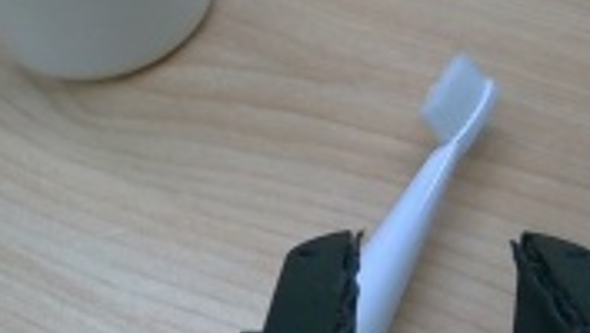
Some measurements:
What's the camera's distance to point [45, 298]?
18.4 centimetres.
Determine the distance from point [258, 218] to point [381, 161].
3.6 centimetres.
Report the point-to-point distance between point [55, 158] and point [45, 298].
4.7 centimetres.
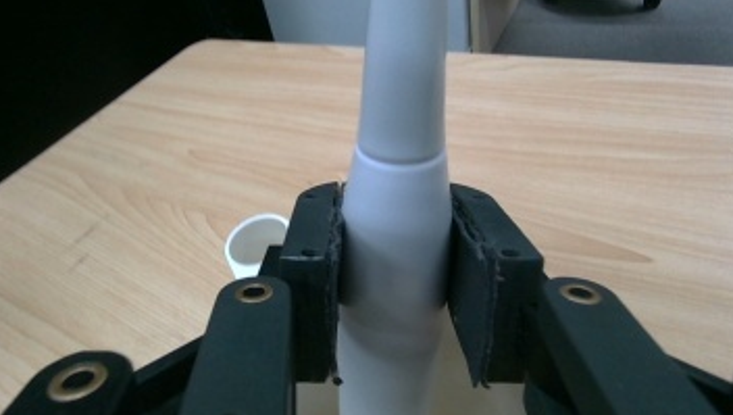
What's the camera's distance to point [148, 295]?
26.6 centimetres.
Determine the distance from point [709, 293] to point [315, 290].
20.7 centimetres.
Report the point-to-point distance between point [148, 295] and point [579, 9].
167.6 centimetres.
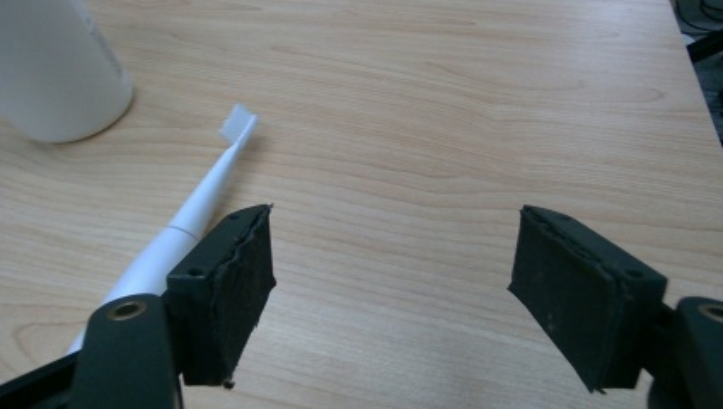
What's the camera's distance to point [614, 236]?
16.4 centimetres.
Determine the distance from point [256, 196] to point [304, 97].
7.9 centimetres.
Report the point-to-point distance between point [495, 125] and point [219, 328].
18.7 centimetres.
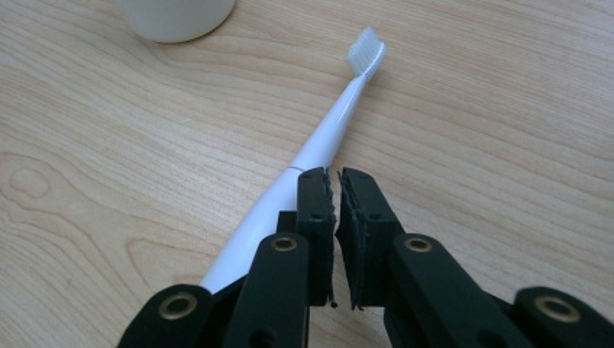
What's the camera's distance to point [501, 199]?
12.5 centimetres.
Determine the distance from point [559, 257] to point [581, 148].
5.1 centimetres.
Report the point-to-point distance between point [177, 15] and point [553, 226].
20.0 centimetres.
